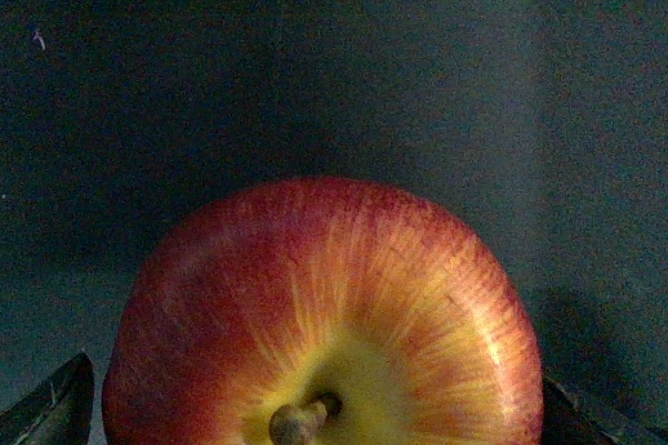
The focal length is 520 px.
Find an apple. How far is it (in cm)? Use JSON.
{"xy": [237, 320], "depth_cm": 7.0}
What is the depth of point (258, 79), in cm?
13.4
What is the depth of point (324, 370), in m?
0.073
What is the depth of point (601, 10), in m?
0.127
